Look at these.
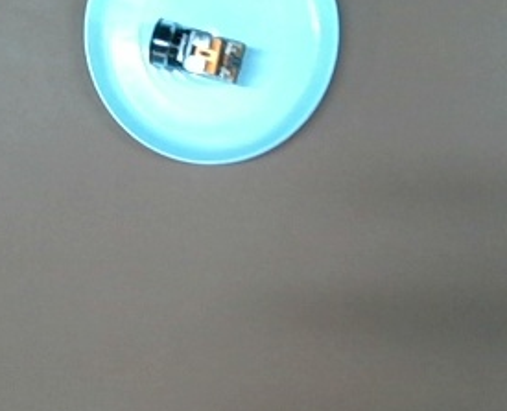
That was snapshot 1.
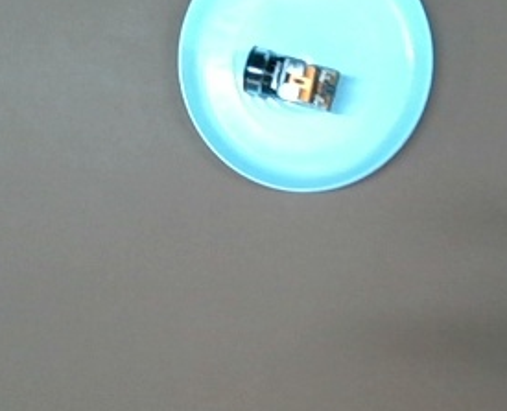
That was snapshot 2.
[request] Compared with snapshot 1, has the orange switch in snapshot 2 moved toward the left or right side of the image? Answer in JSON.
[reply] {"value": "right"}
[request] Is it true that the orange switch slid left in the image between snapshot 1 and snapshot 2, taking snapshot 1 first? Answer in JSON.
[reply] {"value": "no"}
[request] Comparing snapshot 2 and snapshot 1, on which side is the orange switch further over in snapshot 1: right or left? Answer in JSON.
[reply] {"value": "left"}
